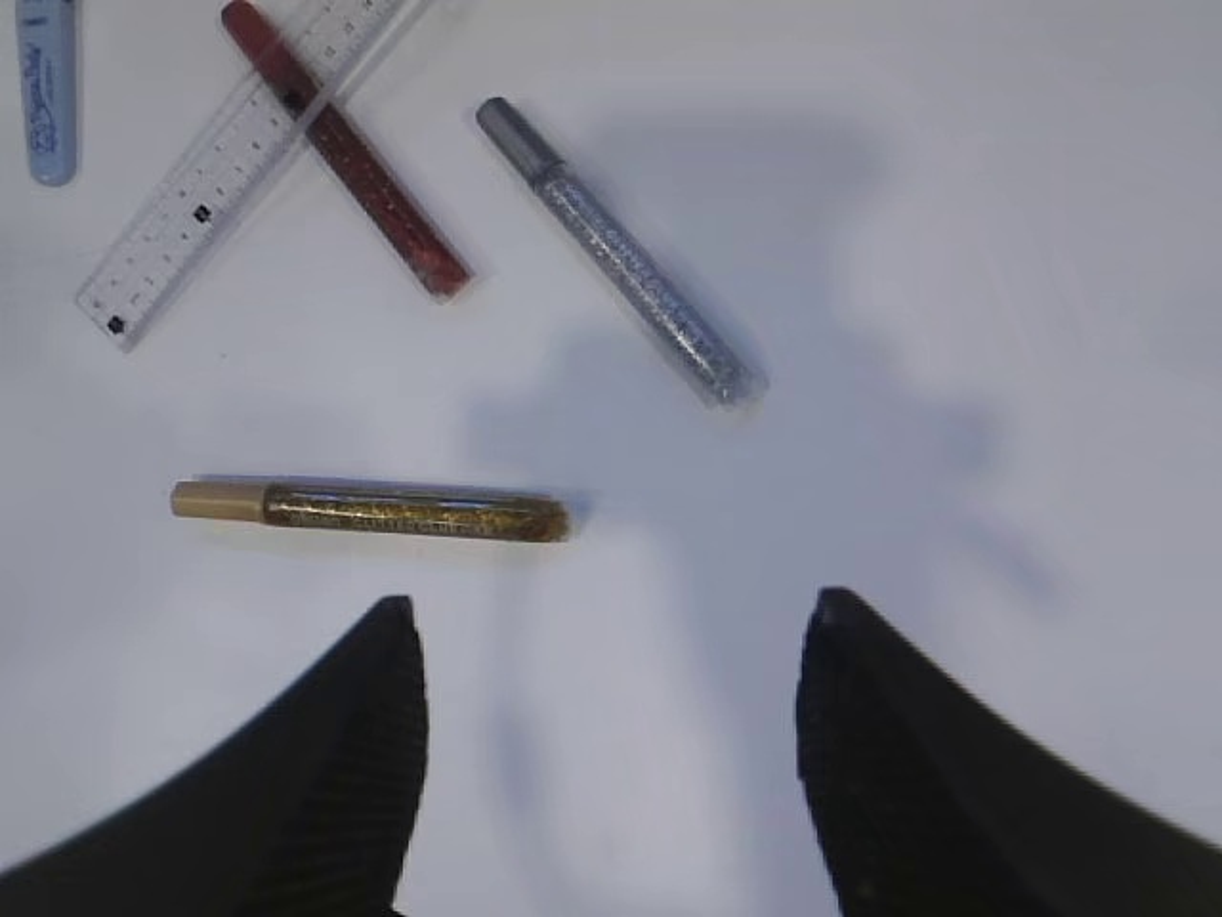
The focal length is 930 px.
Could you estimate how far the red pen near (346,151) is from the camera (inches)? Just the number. 12.4
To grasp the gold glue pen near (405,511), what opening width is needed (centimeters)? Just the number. 1.5
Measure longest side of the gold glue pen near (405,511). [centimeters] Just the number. 13.0
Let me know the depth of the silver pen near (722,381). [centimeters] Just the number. 29.0
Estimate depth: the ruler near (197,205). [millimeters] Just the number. 323
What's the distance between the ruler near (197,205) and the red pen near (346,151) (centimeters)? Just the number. 5.6
